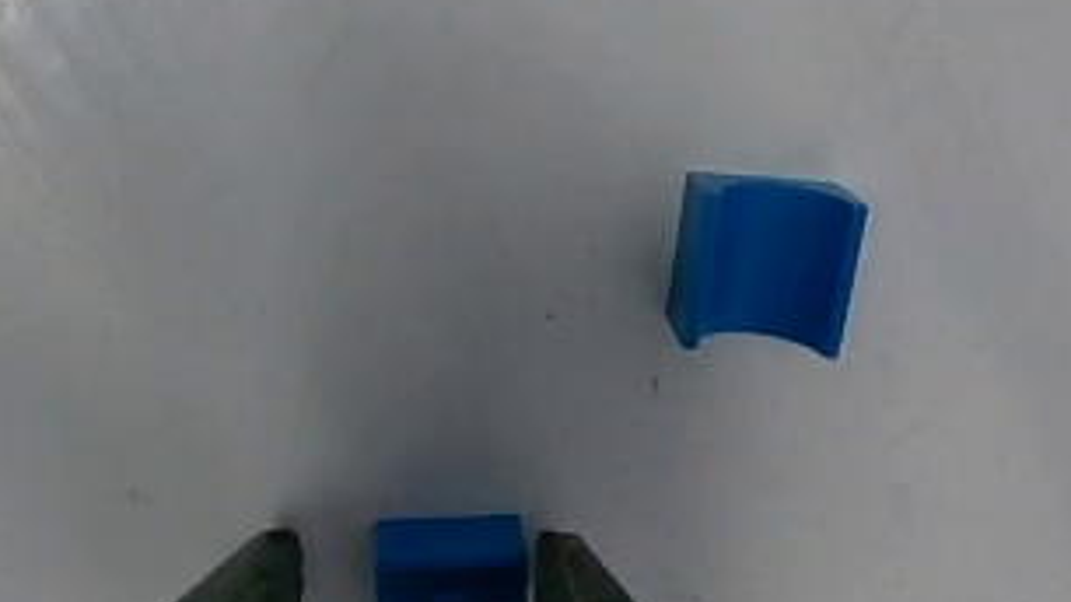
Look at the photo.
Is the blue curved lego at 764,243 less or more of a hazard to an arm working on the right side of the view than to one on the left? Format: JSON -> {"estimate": "more"}
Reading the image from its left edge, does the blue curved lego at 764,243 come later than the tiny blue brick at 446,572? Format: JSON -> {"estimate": "yes"}
